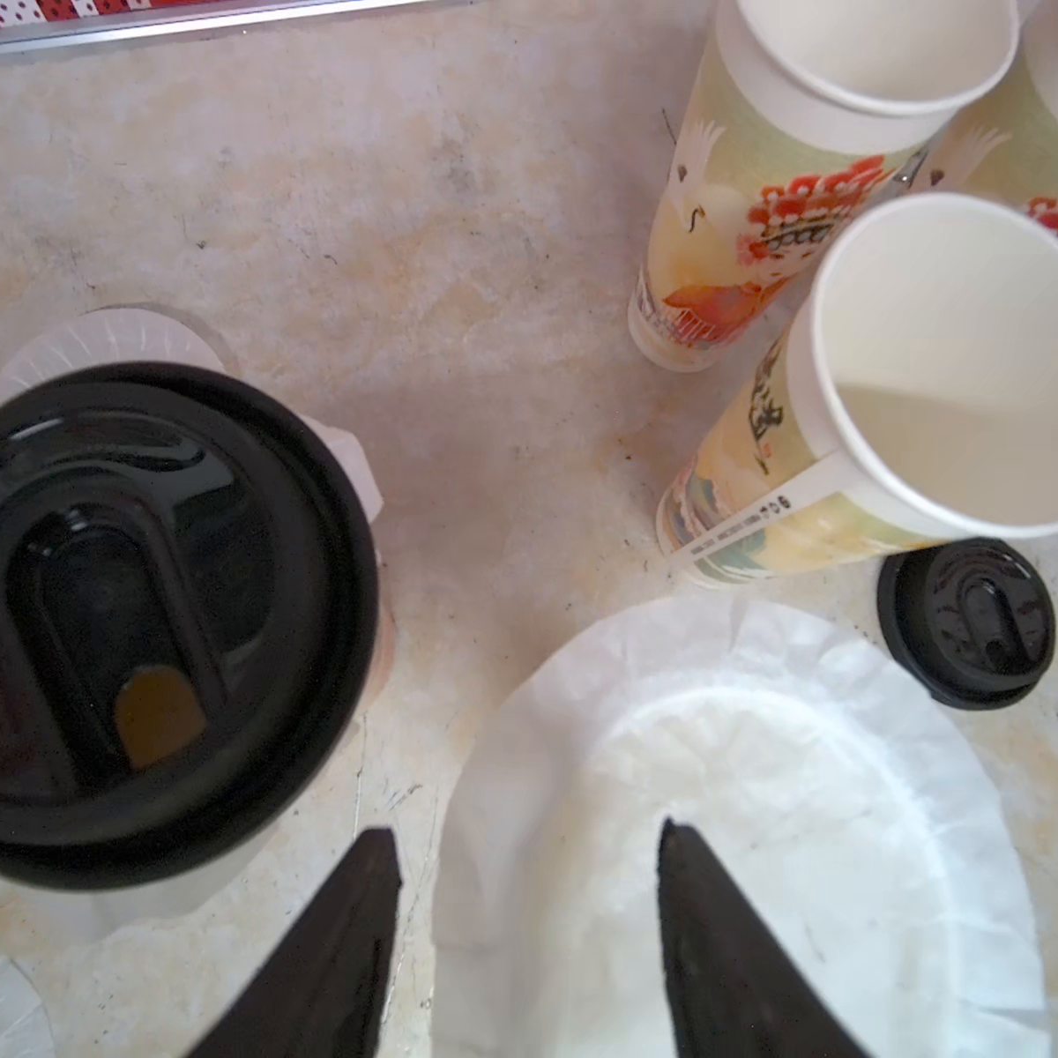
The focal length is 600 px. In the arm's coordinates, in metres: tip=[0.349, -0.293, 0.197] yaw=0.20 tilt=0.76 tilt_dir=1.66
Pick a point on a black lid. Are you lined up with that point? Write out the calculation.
Black lid: at (108, 622)
Going straight down, the gripper lands at: (515, 837)
Error right in the image: about -0.069 m
Error up in the image: about 0.034 m
Image right, in the arm's axes = (cos(yaw), sin(yaw)) = (cos(0.20), sin(0.20)) = (0.980, 0.199)
Image up, in the arm's axes = (-sin(yaw), cos(yaw)) = (-0.199, 0.980)
Move = error right * image right + error up * image up = -0.069 * (0.980, 0.199) + 0.034 * (-0.199, 0.980) = (-0.074, 0.020) m
Target = tip + move = (0.349, -0.293) + (-0.074, 0.020) = (0.275, -0.273) m
Length of the move = sqrt((-0.074)^2 + 0.020^2) = 0.077 m
Lined up (within 0.02 m)? 0.077 >= 0.02, so no
